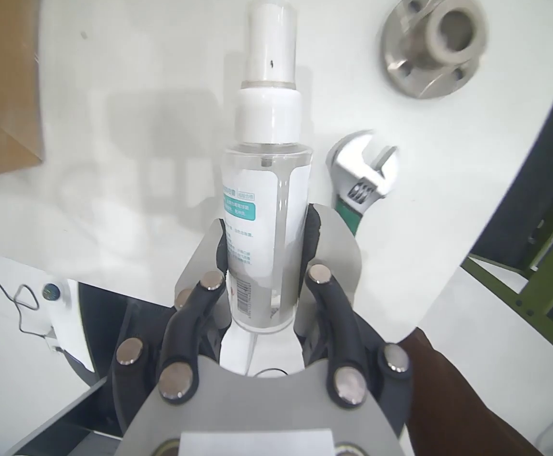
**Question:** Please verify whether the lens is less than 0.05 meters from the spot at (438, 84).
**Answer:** no

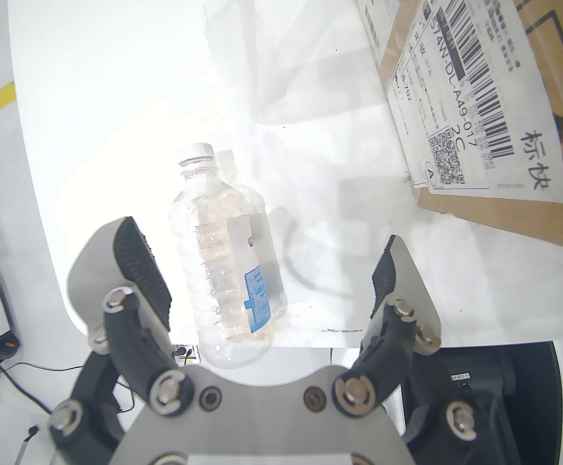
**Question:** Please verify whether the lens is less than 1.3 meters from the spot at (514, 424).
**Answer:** yes

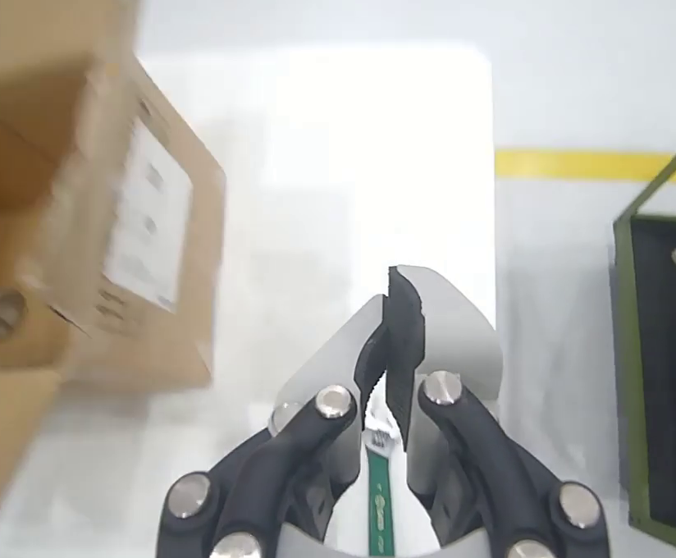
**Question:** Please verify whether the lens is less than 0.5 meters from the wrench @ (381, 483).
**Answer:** yes

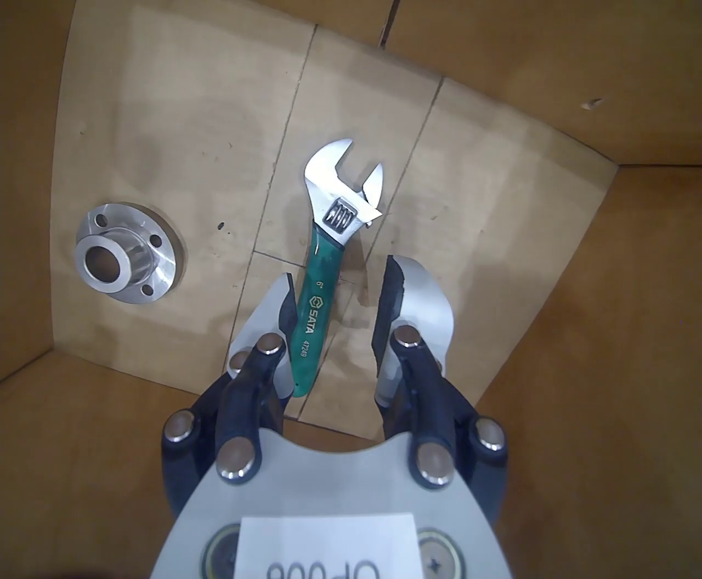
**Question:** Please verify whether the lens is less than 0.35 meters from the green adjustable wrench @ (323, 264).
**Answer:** yes

